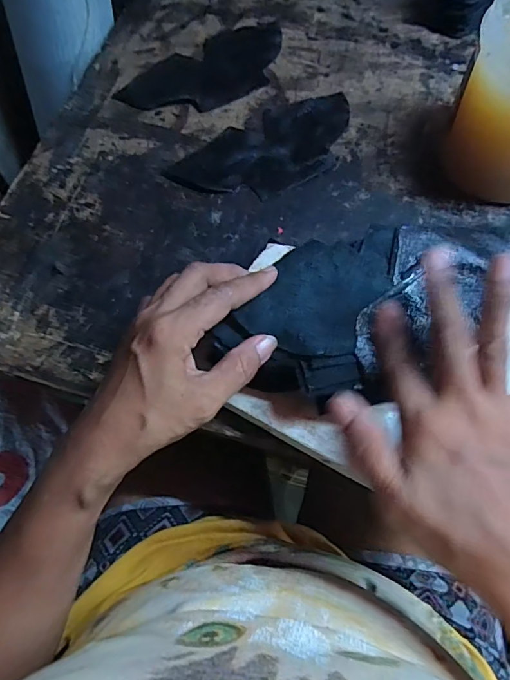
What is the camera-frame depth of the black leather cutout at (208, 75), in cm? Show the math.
Opposite edges: (118, 101), (280, 25)
Real size parallel to the image plane ≈ 18.7 cm
Size in the image = sqrt((280 - 118)^2 + (101 - 25)^2) = 179 px
Focal length ≈ 450 px
Distance from the camera = focal length * real size / size in the image = 450 * 18.7 / 179 = 47.0 cm
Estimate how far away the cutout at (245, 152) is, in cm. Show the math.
Opposite edges: (169, 179), (344, 95)
Real size parallel to the image plane ≈ 18.3 cm
Size in the image = sqrt((344 - 169)^2 + (179 - 95)^2) = 194 px
Distance from the camera = focal length * real size / size in the image = 450 * 18.3 / 194 = 42.4 cm
